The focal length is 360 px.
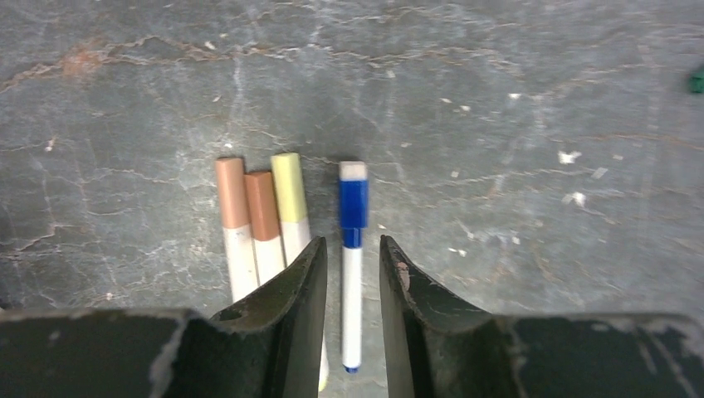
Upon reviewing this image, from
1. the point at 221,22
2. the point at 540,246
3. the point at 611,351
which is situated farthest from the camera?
the point at 540,246

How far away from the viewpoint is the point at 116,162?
0.510 feet

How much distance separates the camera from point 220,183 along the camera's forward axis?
157 millimetres

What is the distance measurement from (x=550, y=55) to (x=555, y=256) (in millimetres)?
108

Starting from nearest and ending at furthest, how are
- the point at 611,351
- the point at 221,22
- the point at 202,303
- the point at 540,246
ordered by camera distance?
the point at 611,351 < the point at 221,22 < the point at 202,303 < the point at 540,246

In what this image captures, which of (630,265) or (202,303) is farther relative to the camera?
(630,265)

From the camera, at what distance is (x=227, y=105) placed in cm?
15.8

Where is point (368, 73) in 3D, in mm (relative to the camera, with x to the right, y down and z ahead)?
(5, -58, 164)

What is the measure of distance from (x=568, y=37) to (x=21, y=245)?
0.27 meters

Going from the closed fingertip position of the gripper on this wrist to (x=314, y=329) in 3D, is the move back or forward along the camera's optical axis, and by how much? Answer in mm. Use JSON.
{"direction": "back", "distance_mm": 48}

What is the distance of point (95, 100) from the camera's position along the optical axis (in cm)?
14.9

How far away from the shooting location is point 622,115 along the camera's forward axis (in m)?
0.19

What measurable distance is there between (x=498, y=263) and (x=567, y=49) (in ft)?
0.38

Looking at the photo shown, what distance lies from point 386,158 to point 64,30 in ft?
0.47

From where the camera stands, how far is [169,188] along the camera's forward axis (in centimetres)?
16.1

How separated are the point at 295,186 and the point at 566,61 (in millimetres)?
147

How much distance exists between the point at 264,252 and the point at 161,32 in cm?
10.2

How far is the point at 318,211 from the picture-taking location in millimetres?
174

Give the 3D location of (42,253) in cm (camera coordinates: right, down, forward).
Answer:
(-14.1, 2.4, 15.9)

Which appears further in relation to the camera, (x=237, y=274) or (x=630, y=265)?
(x=630, y=265)

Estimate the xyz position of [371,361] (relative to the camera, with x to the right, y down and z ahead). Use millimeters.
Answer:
(8, 89, 198)

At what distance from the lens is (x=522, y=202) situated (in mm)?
191

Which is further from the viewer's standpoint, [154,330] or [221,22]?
[221,22]

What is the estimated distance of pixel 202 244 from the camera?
169mm

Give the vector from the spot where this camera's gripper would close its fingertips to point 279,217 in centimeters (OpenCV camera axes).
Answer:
(-3.4, -1.1, 1.6)

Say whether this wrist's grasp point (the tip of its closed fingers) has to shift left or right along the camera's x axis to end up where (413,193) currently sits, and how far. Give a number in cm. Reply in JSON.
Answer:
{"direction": "right", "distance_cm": 3.0}

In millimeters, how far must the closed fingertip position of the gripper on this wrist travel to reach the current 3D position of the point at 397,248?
27
